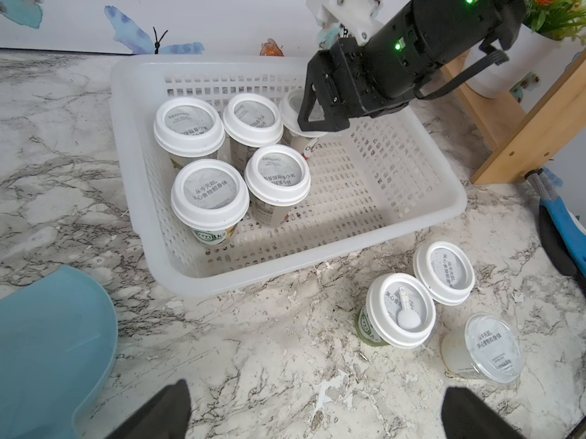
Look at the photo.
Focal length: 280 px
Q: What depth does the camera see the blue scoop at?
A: 22.8 cm.
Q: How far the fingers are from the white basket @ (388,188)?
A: 35.2 cm.
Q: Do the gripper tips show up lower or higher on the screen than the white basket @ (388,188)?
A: Lower.
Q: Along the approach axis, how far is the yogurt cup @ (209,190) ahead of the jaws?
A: 19.1 cm.
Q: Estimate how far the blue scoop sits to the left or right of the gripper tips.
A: Left 25.2 cm.
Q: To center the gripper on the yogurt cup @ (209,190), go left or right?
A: Left.
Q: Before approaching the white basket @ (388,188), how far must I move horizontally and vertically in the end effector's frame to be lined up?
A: Right 10.6 cm; down 3.5 cm.
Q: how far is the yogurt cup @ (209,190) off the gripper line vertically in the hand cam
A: Up 0.8 cm.
